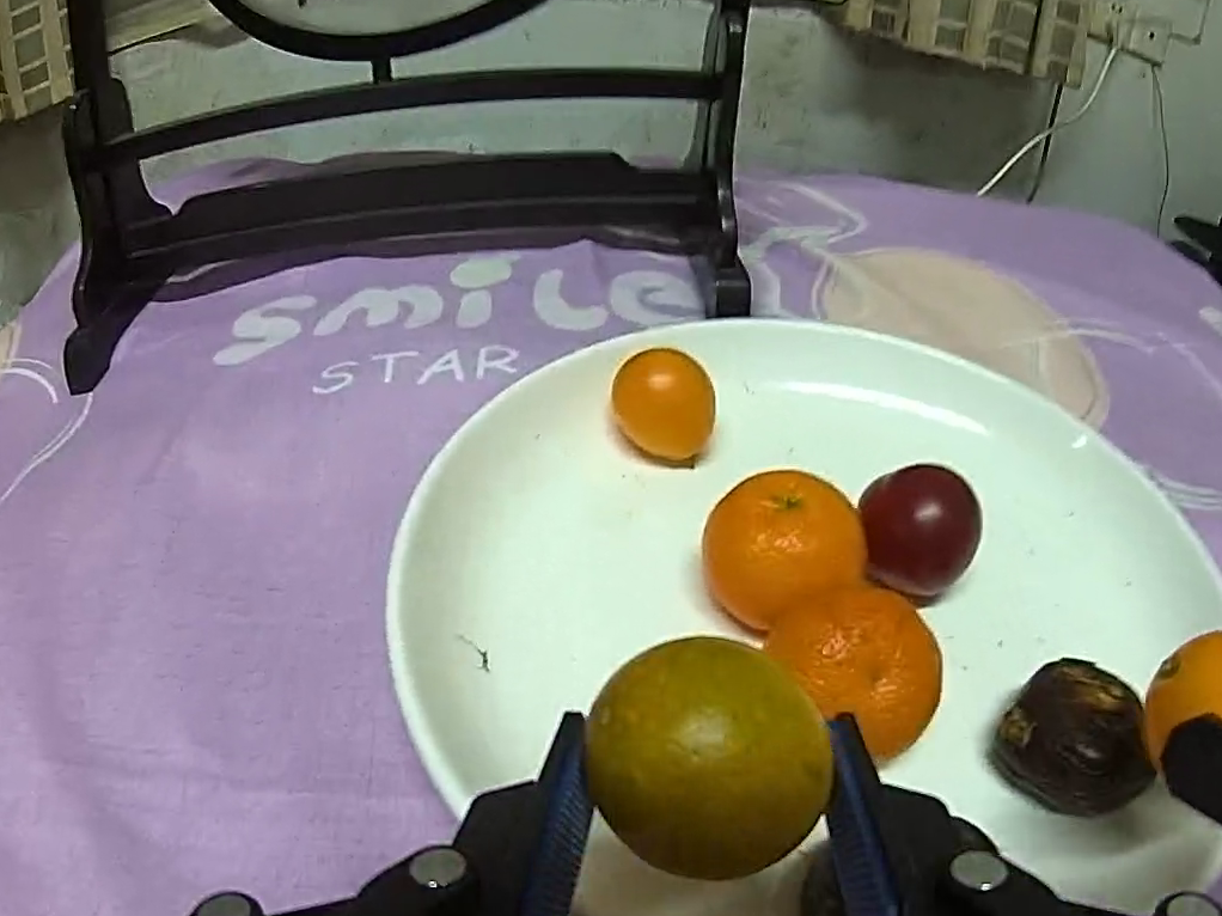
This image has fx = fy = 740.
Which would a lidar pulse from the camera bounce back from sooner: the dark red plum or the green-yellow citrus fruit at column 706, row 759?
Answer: the green-yellow citrus fruit
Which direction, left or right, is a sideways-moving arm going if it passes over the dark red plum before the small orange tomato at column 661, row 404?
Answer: left
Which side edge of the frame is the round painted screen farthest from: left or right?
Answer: right
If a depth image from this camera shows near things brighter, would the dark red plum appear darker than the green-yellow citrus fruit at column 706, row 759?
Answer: yes
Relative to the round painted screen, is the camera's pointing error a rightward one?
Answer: yes
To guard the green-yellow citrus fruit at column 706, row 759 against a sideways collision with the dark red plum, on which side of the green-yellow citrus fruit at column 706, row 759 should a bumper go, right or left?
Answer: right
